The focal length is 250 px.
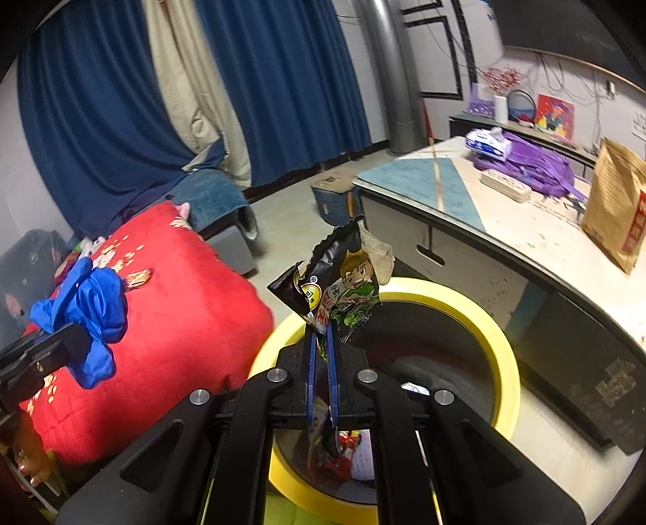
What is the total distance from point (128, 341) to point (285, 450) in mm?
220

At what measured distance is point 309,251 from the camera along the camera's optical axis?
127.6cm

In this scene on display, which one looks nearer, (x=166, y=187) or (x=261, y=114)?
(x=166, y=187)

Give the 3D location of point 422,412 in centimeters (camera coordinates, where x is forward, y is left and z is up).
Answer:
(6.4, -3.3, -4.7)

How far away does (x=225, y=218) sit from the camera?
1035 mm

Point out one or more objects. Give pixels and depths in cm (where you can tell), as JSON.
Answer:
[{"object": "purple bag", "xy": [533, 166]}, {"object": "low coffee table", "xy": [485, 227], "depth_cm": 45.1}, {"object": "bin", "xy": [501, 336], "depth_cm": 19.4}, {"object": "glove", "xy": [89, 316]}, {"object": "brown paper bag", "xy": [618, 211]}]

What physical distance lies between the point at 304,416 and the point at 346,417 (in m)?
0.012

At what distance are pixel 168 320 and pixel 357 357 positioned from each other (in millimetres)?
243

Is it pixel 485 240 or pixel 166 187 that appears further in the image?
pixel 166 187

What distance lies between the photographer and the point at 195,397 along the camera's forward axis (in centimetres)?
6.4

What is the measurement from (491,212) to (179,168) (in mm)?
1839

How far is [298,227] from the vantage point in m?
1.484

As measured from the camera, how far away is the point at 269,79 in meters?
1.459

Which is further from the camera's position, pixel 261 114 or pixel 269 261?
pixel 261 114

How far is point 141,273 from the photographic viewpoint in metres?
0.336

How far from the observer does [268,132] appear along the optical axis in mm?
1703

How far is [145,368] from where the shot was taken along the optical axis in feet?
0.649

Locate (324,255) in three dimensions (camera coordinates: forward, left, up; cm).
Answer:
(10.3, -0.1, 0.4)
